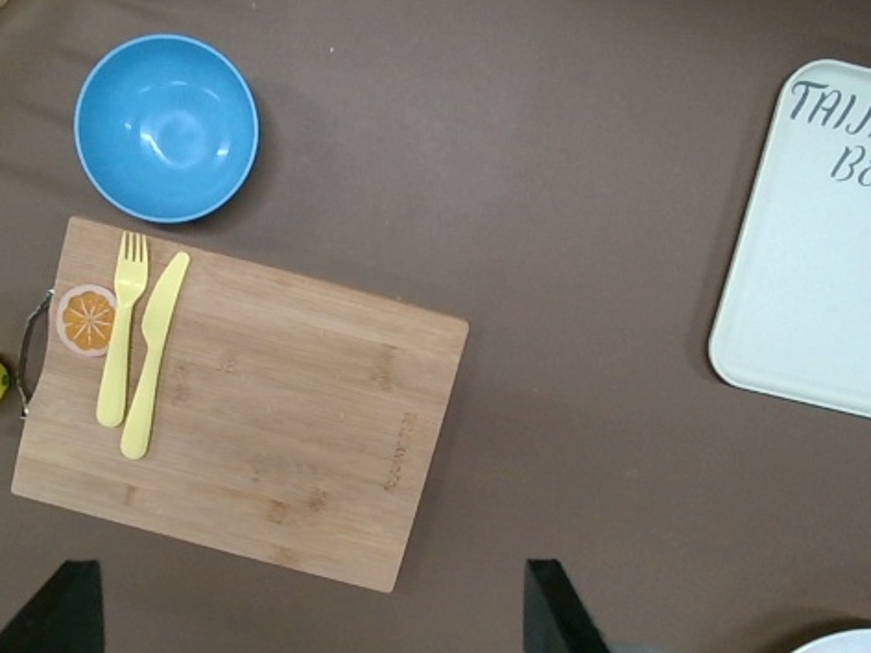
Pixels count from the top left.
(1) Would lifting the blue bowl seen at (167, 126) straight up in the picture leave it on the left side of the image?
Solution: yes
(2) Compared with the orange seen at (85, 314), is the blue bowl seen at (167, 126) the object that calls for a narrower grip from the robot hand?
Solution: no
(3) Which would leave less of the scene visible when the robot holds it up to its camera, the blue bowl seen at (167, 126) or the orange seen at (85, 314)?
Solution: the blue bowl
